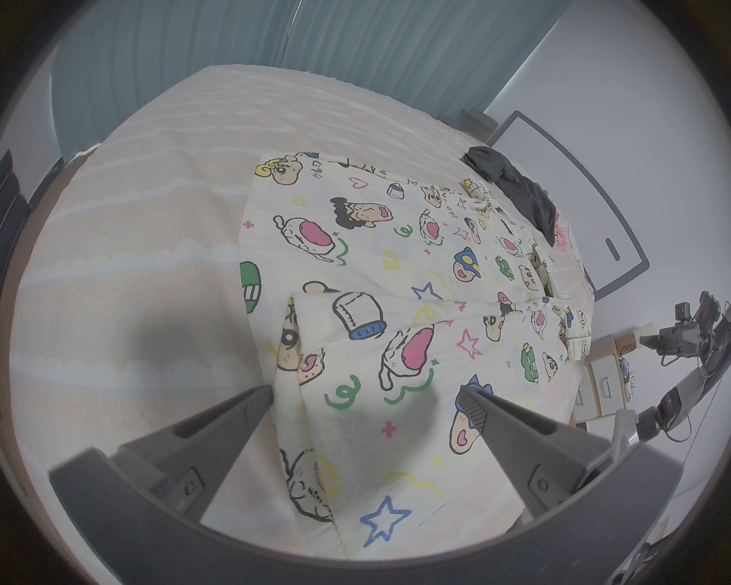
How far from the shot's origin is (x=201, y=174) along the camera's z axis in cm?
13.7

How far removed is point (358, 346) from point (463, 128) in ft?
7.216

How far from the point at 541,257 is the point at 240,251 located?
1.698 feet

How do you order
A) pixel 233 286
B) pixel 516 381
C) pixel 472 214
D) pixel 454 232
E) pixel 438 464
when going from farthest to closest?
1. pixel 472 214
2. pixel 454 232
3. pixel 516 381
4. pixel 233 286
5. pixel 438 464

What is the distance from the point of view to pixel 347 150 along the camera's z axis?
0.811ft

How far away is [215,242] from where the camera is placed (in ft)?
0.380

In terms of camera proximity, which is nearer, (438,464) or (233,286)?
(438,464)

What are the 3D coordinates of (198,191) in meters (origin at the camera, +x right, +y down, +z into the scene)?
(-0.145, -0.089, 0.128)

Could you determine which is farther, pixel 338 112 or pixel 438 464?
pixel 338 112

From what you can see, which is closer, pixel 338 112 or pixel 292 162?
pixel 292 162

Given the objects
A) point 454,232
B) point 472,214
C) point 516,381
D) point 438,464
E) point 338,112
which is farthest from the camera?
point 338,112

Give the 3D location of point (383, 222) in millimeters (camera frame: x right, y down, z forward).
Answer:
(18, -69, 187)

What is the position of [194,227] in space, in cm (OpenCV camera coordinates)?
(-12.6, -4.9, 11.4)

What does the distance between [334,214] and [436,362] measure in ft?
0.477

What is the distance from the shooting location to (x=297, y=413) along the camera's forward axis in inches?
3.25

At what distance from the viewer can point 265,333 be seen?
99mm

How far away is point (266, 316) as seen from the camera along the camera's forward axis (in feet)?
0.340

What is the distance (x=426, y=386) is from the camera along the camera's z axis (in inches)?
4.30

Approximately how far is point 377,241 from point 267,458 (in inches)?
6.75

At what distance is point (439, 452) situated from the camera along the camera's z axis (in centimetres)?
8.8

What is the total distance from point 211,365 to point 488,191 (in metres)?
0.601

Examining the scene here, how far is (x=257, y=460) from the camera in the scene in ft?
0.235

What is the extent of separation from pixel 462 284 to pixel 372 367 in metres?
0.136
